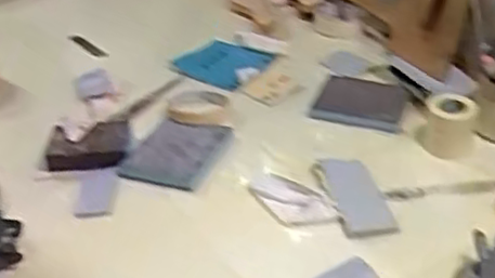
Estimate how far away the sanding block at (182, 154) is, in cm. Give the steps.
Opposite edges: (118, 175), (232, 129)
Actual span ≈ 15.1 cm
Span in the image = √((232 - 118)² + (175 - 129)²) = 123 px
Focal length ≈ 730 px
Depth = focal length · actual span / span in the image = 730 · 15.1 / 123 = 89.6 cm
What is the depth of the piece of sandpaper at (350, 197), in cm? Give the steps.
Opposite edges: (334, 158), (375, 235)
Actual span ≈ 9.6 cm
Span in the image = √((375 - 334)² + (235 - 158)²) = 87 px
Depth = focal length · actual span / span in the image = 730 · 9.6 / 87 = 80.6 cm
